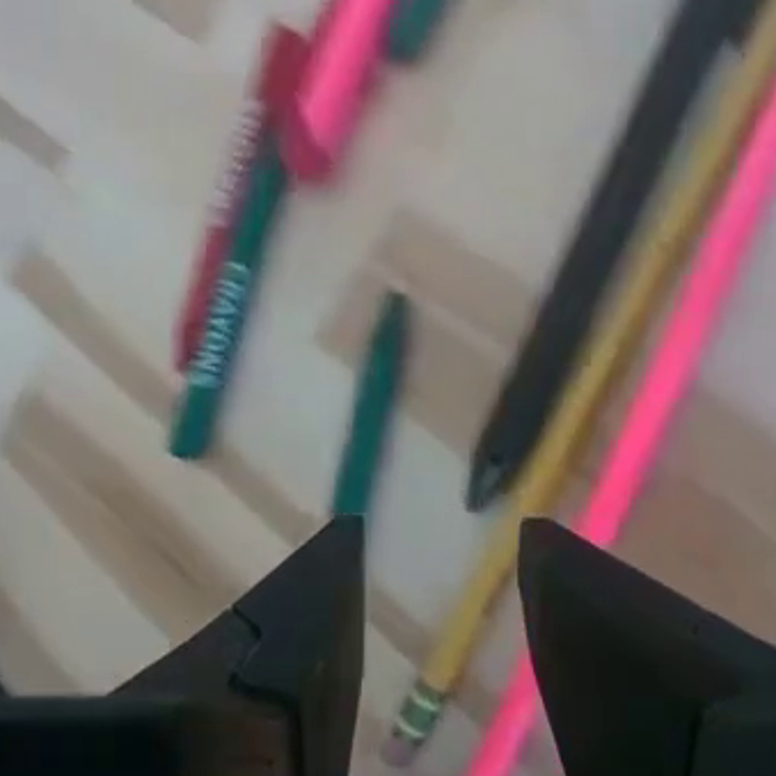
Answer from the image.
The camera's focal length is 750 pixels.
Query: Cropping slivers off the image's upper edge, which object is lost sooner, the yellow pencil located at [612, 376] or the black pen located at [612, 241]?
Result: the black pen
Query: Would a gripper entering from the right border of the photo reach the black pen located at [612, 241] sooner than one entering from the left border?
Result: yes
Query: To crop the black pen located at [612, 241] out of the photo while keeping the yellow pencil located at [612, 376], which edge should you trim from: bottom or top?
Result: top
